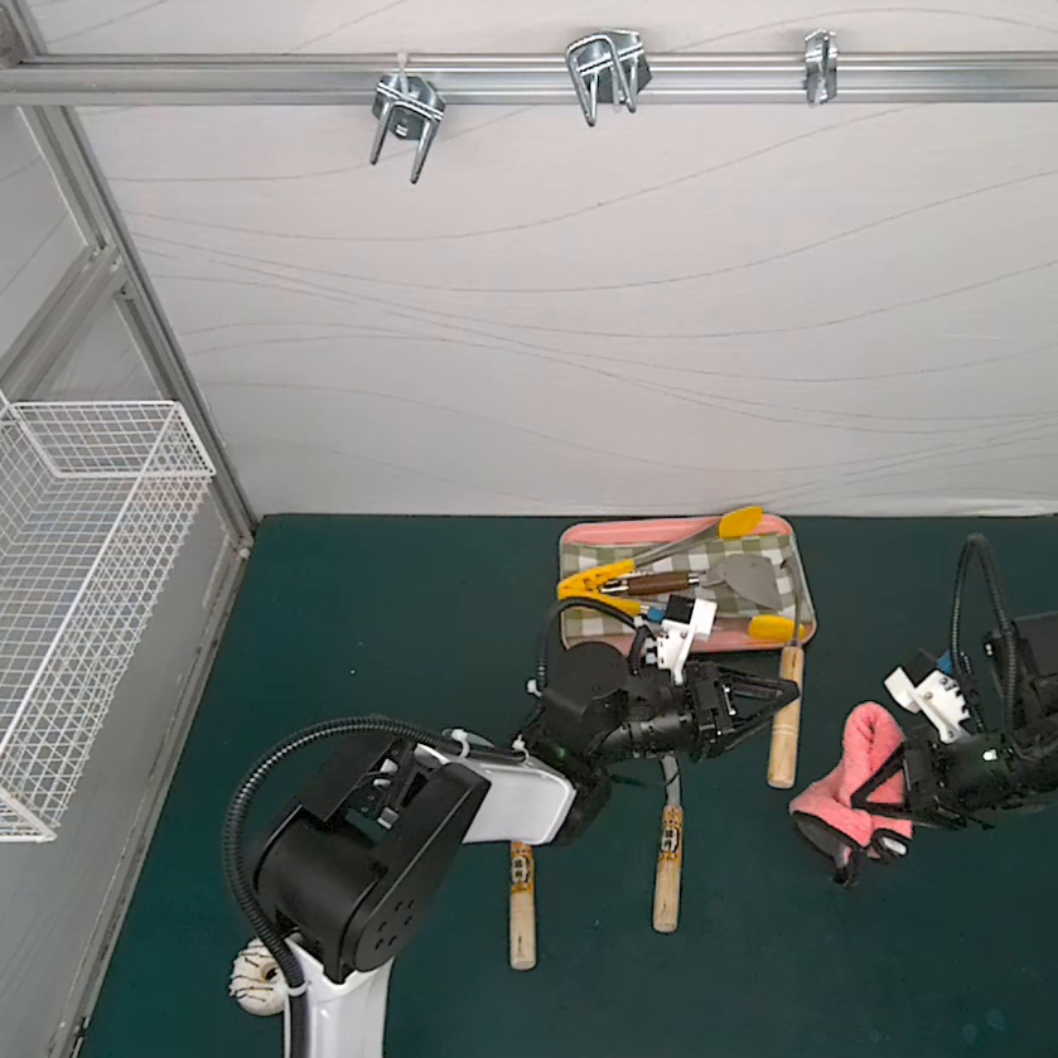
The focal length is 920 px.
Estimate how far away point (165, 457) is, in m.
0.74
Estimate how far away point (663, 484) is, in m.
1.22
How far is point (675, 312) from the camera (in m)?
1.03
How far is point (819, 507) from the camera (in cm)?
126.0
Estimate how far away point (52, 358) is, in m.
0.82
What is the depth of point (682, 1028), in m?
0.84
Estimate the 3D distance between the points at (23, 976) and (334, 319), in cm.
71.2
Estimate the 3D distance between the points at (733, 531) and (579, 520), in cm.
20.2
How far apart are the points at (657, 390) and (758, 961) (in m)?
0.67
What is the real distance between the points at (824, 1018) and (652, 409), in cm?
70.8
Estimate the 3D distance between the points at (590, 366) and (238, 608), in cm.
53.1
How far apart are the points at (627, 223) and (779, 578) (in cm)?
45.5
